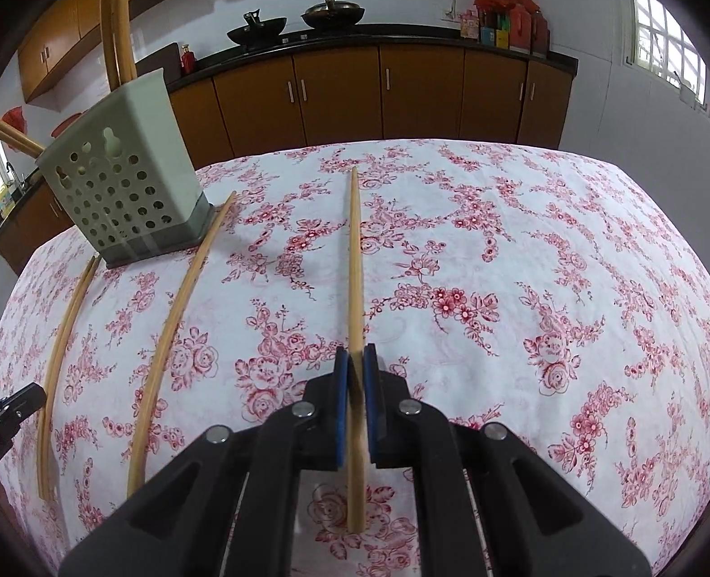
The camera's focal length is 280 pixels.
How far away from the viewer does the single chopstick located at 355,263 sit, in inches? 6.7
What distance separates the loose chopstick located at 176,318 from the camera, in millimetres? 150
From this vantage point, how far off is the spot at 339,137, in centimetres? 120.9
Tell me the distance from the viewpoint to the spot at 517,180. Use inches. 9.2
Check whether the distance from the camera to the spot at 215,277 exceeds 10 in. Nope
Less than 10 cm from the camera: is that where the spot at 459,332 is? Nope
